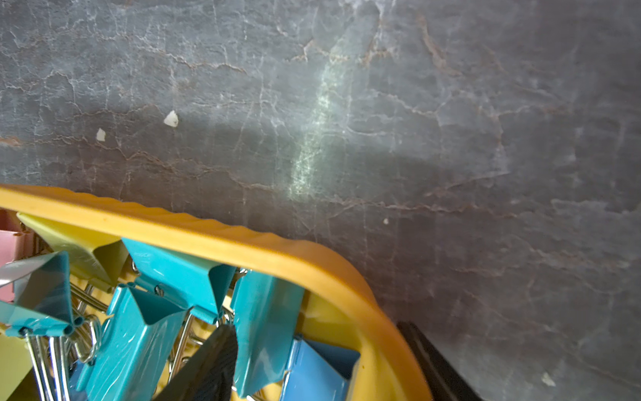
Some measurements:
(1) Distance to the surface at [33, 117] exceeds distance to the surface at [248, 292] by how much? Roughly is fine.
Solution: 51 millimetres
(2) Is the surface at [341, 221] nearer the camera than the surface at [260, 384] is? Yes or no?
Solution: no
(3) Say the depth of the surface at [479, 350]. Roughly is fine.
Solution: 127 millimetres
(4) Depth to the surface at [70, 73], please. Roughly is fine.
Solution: 153 millimetres
